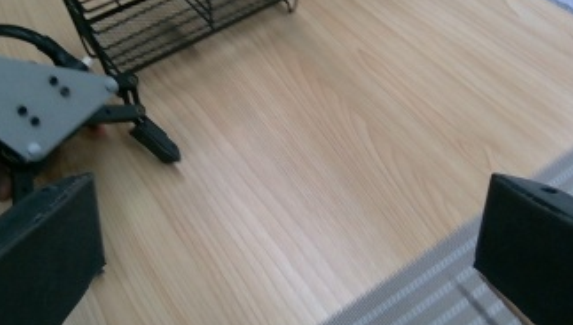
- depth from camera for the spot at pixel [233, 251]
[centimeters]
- Roughly 26.7 centimeters.
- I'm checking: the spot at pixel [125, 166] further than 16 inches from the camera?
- No
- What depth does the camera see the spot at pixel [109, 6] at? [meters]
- Its depth is about 0.396 meters.
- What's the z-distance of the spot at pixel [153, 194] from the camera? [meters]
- It's 0.286 meters away.
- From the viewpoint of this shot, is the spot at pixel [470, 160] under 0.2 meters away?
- No
